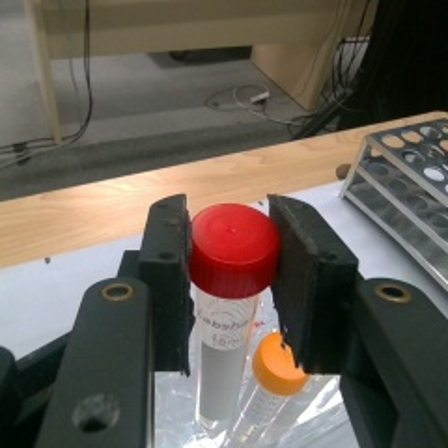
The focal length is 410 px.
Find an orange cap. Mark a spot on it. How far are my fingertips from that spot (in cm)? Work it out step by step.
Where the fingertips would meet: at (222, 231), depth: about 11.2 cm
Orange cap: at (280, 378), depth: about 14.1 cm
Ahead = object depth - fingertip depth = 14.1 - 11.2 = 2.9 cm
Right of the fingertips: about 2.3 cm
Down from the fingertips: about 5.2 cm
Total distance = sqrt(ahead^2 + right^2 + down^2) = sqrt(2.9^2 + 2.3^2 + 5.2^2) = 6.4 cm
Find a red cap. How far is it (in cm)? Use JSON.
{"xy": [234, 232], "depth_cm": 10.1}
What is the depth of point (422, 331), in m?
0.062
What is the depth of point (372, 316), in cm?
6.6
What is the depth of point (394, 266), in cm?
34.7
